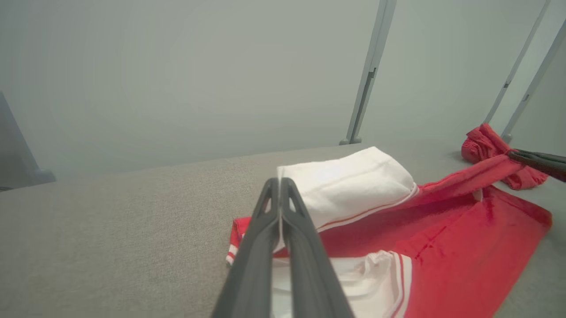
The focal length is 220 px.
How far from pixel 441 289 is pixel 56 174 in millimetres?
830

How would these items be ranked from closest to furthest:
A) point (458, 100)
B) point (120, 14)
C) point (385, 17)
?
point (120, 14) < point (385, 17) < point (458, 100)

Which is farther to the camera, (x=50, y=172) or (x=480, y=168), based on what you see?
(x=50, y=172)

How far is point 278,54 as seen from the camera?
0.612 meters

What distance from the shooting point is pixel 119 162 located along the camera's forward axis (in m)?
0.594

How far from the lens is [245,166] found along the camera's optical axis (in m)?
0.371

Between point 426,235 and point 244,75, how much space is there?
0.566 metres

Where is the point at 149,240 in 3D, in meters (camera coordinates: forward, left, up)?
(0.216, 0.135, -0.072)

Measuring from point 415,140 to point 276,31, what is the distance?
46.9cm

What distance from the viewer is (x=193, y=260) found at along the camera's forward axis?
20.0 centimetres

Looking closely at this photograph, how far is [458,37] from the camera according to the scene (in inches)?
32.51

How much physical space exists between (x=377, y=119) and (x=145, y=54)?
0.825 m

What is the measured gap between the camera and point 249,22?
54.3 centimetres

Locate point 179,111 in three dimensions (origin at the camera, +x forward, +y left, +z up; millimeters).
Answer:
(588, 281, 157)

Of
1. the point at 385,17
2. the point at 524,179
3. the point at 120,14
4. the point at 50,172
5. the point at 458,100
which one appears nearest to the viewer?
the point at 524,179

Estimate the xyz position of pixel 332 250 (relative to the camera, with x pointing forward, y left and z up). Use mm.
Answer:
(222, -51, -83)

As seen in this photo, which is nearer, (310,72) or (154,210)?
(154,210)

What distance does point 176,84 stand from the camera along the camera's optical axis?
55.1 centimetres

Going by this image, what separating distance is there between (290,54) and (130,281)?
638mm

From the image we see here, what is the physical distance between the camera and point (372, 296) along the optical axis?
0.607ft

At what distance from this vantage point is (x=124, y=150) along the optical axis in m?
0.583

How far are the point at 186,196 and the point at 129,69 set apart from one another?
0.418m

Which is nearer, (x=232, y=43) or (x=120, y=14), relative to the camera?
(x=120, y=14)
